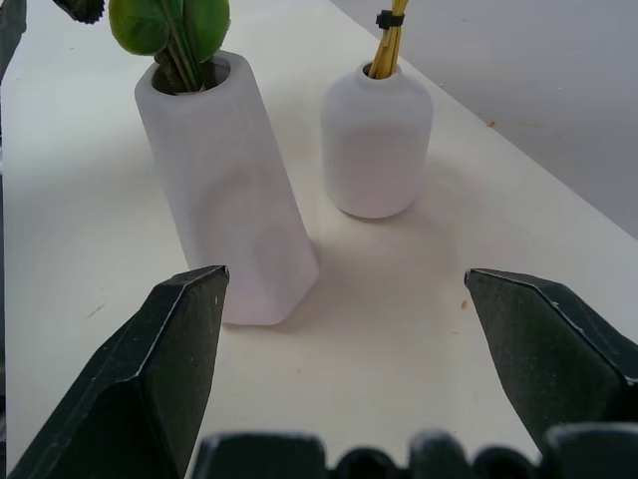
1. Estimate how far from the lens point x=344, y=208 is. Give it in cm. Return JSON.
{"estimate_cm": 28.1}
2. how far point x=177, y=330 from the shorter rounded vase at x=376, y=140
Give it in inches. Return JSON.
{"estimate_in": 7.5}
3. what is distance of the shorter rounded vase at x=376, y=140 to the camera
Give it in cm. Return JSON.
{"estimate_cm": 23.4}
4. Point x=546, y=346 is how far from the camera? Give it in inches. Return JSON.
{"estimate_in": 2.8}
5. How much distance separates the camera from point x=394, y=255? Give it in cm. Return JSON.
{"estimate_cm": 26.5}
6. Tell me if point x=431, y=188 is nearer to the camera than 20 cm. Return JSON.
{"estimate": false}
